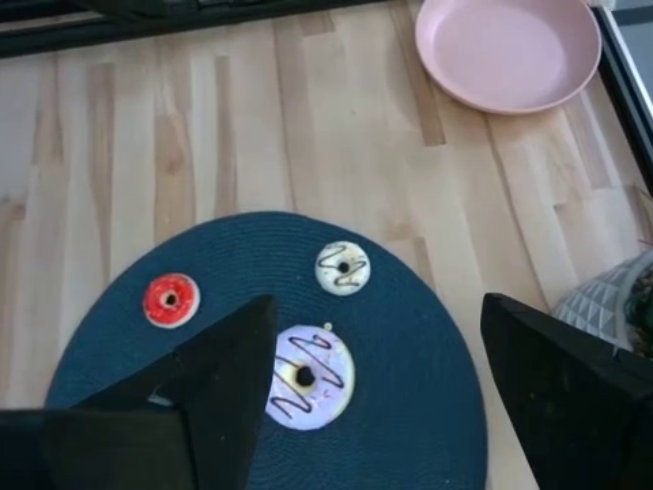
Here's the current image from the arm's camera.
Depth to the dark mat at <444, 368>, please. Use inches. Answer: 14.9 in.
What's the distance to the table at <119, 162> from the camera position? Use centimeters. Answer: 47.6 cm.
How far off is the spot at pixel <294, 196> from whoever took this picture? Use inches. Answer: 17.6 in.
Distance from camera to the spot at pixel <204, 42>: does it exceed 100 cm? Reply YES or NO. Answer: NO.
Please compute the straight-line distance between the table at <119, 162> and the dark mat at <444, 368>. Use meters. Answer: 0.387 m.
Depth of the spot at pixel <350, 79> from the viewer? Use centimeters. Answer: 48.8 cm.
